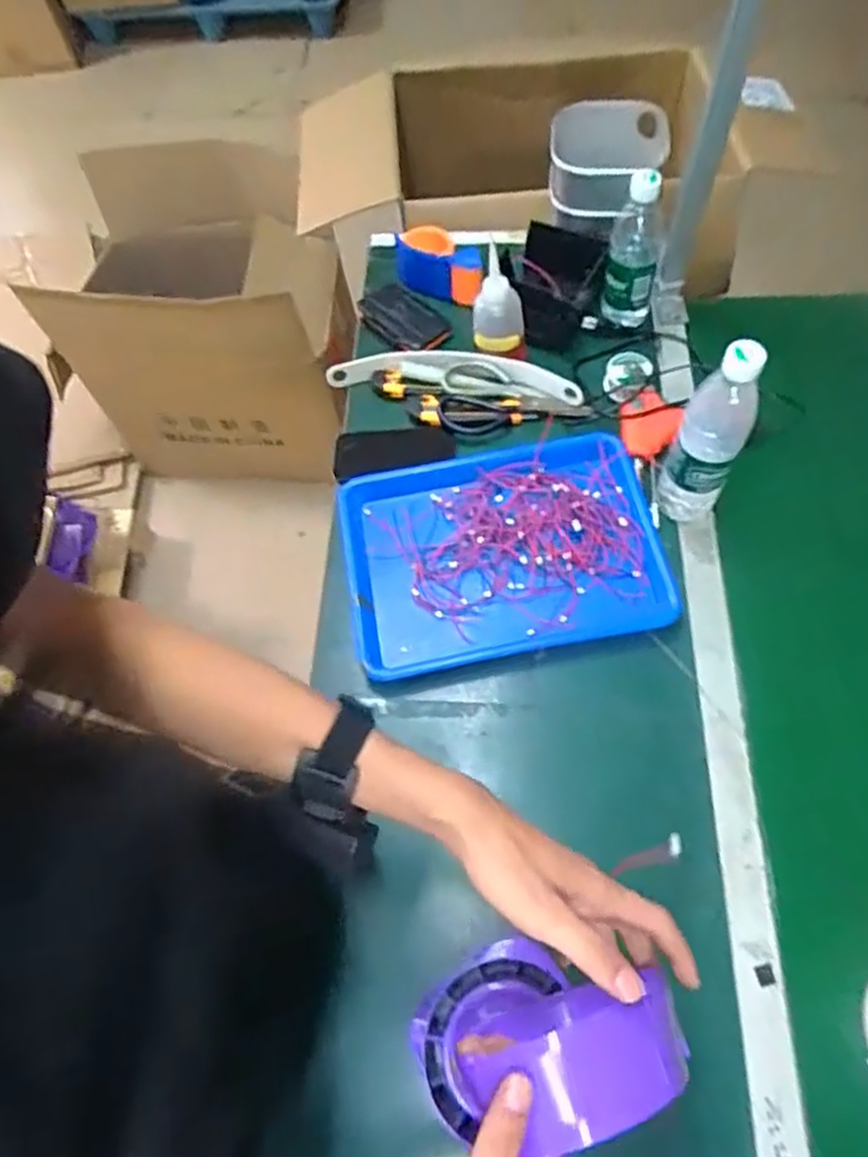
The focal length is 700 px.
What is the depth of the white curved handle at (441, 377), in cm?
86.6
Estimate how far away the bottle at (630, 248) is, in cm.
85.2
